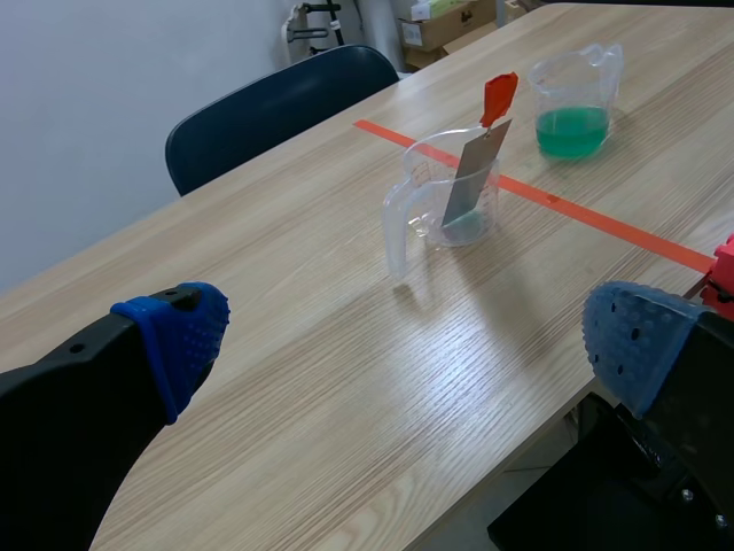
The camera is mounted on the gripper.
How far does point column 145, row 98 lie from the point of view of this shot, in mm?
1228 millimeters
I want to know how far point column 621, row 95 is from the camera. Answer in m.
0.573 meters
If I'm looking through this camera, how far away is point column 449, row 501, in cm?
28.0 centimeters
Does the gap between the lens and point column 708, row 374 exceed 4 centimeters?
yep
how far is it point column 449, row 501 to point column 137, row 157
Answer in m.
1.217 meters
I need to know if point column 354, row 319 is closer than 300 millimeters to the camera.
nope
